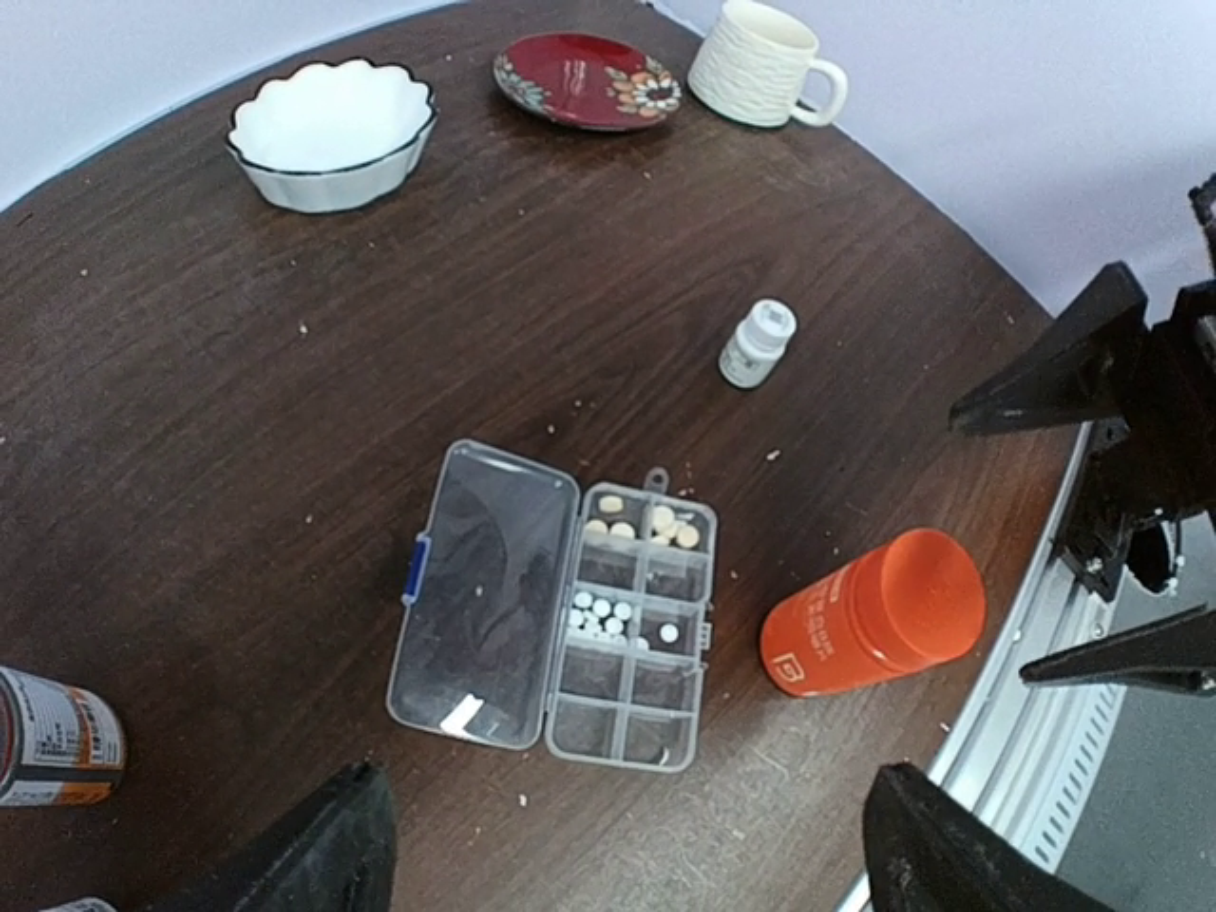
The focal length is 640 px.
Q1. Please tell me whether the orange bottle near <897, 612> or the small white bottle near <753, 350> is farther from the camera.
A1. the small white bottle

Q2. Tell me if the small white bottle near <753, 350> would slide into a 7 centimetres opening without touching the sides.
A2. yes

